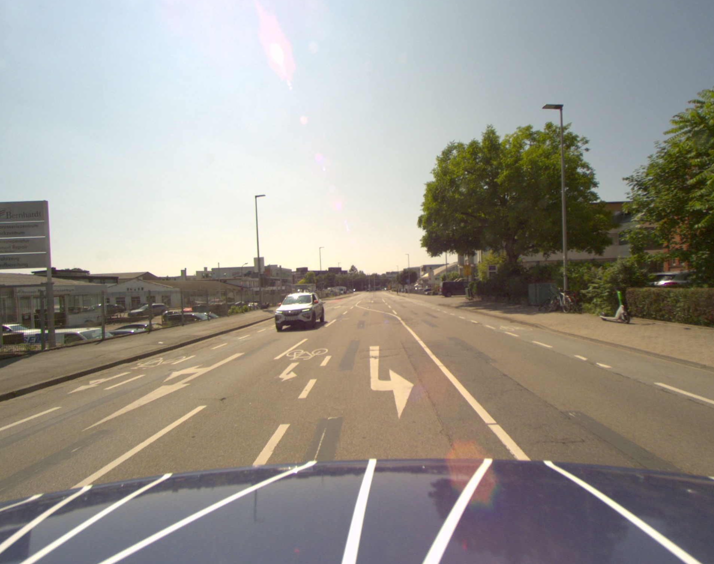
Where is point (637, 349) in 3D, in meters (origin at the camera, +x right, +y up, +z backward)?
(6.59, -1.60, -7.62)

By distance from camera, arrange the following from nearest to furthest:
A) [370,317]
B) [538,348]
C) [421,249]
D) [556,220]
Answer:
[538,348] < [370,317] < [556,220] < [421,249]

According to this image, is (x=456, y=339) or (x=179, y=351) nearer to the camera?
(x=456, y=339)

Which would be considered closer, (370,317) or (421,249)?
(370,317)

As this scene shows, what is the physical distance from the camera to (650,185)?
10.9 metres

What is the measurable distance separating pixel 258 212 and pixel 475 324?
20.3m

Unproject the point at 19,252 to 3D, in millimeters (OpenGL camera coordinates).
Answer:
(-10086, 881, -10815)

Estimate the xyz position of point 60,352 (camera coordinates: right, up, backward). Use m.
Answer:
(-8.56, -2.08, -10.34)

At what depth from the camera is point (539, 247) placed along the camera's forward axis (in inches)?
963

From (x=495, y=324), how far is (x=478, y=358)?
7.01 meters

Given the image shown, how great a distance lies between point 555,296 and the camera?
1557 centimetres

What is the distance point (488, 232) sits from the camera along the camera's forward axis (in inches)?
848

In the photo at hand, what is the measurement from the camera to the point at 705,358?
6.51m

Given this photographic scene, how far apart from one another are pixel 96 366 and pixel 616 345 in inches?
512

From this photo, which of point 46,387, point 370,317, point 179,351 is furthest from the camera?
point 370,317

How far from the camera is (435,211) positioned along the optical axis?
2247 centimetres

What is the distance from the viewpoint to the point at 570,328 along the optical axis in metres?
11.4

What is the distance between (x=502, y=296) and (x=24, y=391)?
22.6 metres

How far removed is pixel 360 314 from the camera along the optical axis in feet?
67.9

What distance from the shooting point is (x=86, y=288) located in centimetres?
4032

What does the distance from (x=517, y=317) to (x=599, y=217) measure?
1043 cm

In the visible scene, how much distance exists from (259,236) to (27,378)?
21.3m

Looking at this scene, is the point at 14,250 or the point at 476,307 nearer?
the point at 14,250
